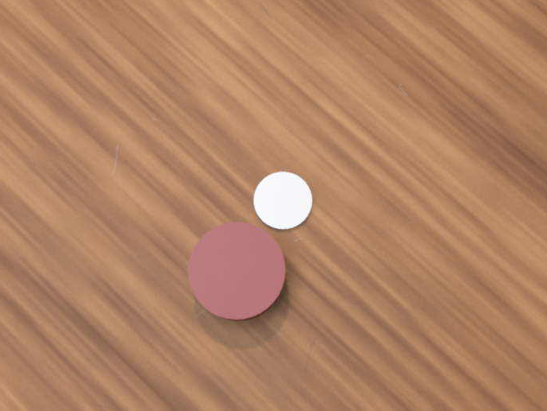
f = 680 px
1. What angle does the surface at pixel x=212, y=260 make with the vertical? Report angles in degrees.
90 deg
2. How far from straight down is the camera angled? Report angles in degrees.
11 deg
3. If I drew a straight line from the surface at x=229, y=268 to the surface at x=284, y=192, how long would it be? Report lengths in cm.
4 centimeters
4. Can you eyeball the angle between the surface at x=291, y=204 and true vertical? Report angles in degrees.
90 deg
